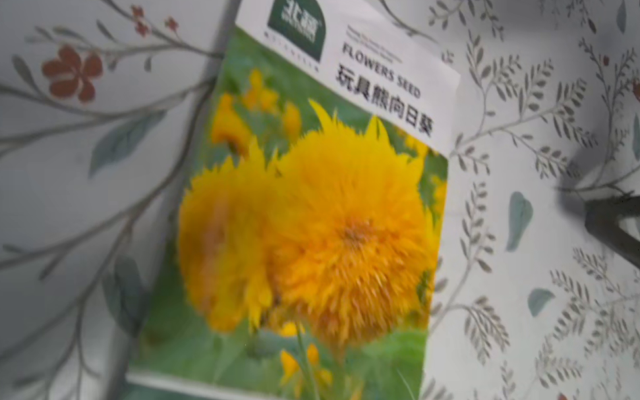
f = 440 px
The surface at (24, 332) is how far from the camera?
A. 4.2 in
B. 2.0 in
A

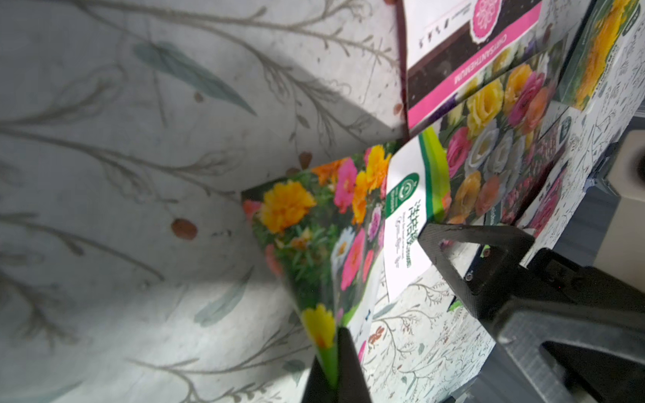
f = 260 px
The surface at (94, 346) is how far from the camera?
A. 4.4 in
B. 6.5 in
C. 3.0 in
C

